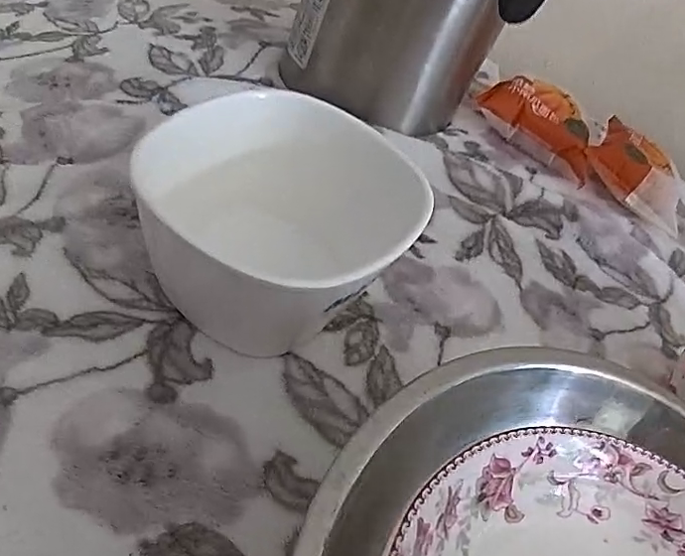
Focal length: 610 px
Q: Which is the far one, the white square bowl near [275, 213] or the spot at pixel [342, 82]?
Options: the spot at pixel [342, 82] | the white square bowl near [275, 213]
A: the spot at pixel [342, 82]
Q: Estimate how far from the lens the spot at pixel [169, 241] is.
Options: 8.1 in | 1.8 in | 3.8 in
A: 8.1 in
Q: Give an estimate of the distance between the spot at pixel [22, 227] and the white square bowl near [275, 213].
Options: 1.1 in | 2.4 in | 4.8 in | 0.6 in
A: 4.8 in
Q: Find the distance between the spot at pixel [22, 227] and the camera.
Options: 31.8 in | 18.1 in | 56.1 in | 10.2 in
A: 10.2 in
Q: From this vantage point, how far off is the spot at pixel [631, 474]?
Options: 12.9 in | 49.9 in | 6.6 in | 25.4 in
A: 6.6 in
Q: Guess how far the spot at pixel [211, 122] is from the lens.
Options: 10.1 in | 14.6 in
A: 10.1 in
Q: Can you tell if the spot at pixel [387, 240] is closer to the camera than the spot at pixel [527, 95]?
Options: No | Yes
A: Yes
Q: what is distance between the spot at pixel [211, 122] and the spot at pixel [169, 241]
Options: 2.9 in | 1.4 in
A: 2.9 in
